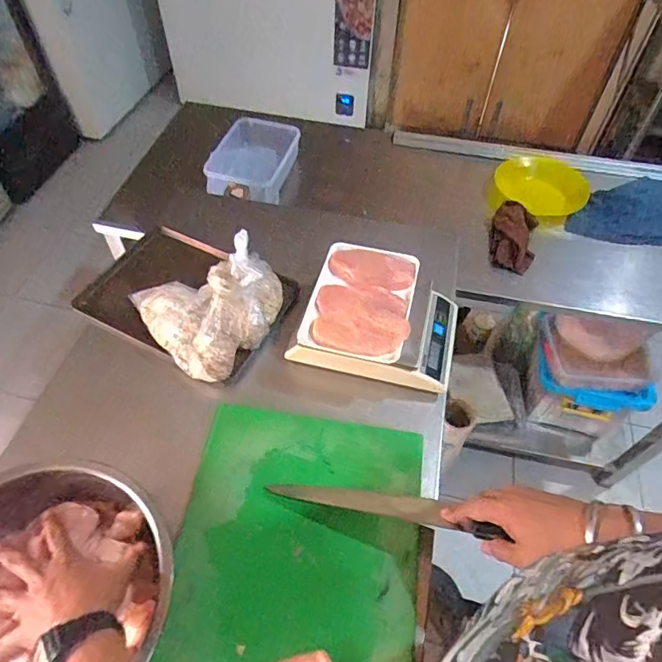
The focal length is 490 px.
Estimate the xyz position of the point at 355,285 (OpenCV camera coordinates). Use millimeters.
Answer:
(38, -70, 754)

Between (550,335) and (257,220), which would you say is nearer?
(257,220)

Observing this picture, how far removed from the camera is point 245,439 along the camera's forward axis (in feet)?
2.242

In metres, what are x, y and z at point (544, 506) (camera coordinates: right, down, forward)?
(0.215, 0.177, 0.491)

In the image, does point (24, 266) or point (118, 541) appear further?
point (24, 266)

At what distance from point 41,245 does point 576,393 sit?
2121 millimetres

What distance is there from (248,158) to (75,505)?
0.910 meters

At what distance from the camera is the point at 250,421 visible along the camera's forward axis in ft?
2.301

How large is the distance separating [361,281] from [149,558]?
46.8 centimetres

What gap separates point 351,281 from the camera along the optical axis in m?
0.763

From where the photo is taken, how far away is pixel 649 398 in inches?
49.87

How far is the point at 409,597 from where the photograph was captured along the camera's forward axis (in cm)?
56.9

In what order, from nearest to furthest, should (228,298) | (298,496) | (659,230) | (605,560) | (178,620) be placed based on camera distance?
(605,560) → (178,620) → (298,496) → (228,298) → (659,230)

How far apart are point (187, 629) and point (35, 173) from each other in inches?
87.27

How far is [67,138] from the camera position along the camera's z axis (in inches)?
85.98

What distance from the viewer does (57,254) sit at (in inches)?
83.40

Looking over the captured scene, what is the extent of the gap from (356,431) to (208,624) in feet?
0.968

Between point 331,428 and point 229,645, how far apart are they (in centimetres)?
28.7

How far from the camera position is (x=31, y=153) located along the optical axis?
82.42 inches

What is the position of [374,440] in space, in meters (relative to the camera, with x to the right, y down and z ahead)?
(0.061, 0.153, 0.682)

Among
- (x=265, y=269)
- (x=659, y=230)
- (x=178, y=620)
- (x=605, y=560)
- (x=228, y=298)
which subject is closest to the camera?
(x=605, y=560)

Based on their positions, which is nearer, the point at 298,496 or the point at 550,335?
the point at 298,496

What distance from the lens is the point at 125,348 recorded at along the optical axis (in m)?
0.772
